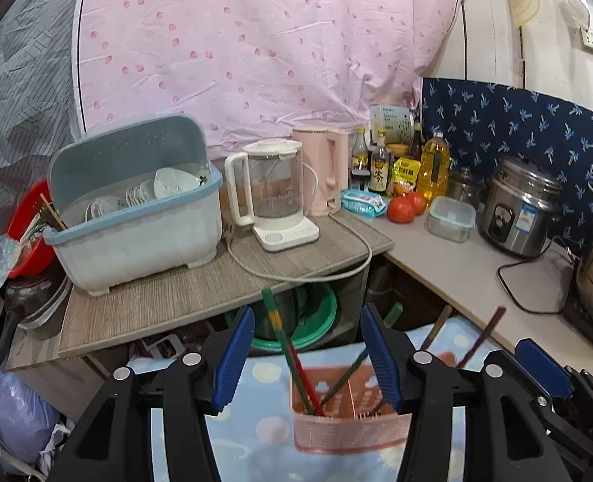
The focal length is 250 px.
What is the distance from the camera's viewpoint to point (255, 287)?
470mm

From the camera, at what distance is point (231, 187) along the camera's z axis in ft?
1.776

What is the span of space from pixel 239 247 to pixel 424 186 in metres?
0.640

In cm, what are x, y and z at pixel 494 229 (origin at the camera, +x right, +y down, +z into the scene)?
(56.7, -3.5, 56.6)

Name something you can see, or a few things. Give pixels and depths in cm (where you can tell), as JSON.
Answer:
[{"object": "green basin", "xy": [318, 313], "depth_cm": 75.0}, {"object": "pink kettle", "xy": [322, 173], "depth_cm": 64.8}, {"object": "grey-blue dish rack", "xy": [137, 223], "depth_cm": 38.9}, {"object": "glass kettle", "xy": [273, 194]}, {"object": "lidded box", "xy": [450, 219], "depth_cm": 61.0}, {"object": "pink perforated utensil holder", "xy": [349, 424], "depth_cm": 18.6}]

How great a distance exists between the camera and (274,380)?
1.190ft

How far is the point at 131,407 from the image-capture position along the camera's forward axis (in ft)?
0.171

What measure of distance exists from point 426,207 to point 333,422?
787mm

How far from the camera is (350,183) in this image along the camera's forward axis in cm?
88.9

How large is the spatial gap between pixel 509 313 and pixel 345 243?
427 millimetres

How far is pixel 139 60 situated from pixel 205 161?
0.360 m

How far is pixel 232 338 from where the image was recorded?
9.4 cm

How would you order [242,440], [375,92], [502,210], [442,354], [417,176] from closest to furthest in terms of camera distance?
[442,354], [242,440], [502,210], [417,176], [375,92]

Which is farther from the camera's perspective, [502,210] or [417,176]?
[417,176]

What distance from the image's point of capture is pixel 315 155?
2.040 ft

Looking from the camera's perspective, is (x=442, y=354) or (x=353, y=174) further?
(x=353, y=174)

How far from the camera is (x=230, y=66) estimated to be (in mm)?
557

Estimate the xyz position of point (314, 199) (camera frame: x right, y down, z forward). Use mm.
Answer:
(48, -115, 684)
